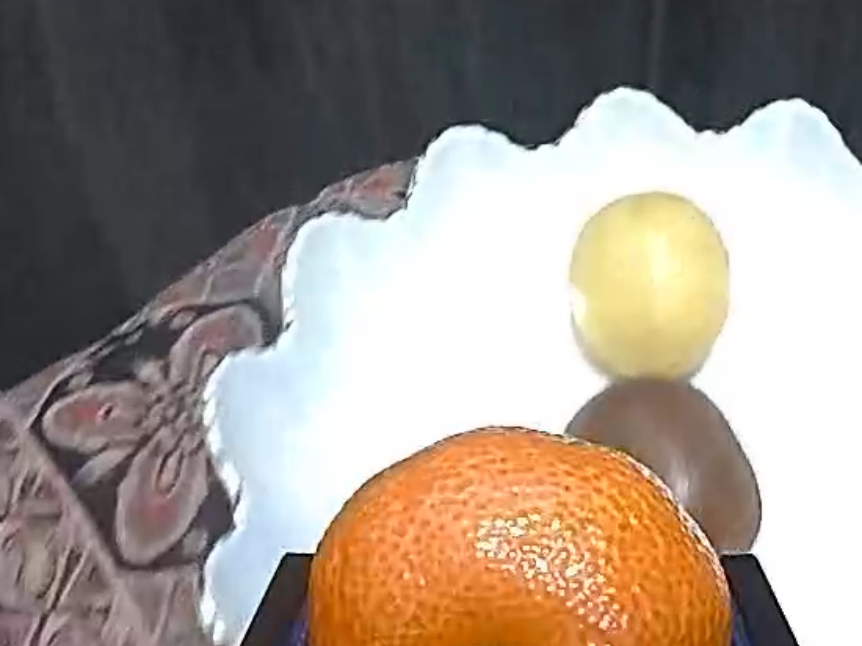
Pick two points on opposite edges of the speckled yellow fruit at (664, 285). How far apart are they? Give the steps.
True size ~ 5.1 cm
Edge pixels: (571, 285), (729, 285)
Size in pixels = 729 - 571 = 158 px
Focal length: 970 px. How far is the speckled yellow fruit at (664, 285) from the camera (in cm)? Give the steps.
Depth = focal length * true size / size in pixels = 970 * 5.1 / 158 = 31.3 cm
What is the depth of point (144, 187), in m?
0.39
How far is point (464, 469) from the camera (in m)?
0.10
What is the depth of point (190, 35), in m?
0.36
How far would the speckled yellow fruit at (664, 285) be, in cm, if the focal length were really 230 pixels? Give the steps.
Depth = focal length * true size / size in pixels = 230 * 5.1 / 158 = 7.4 cm
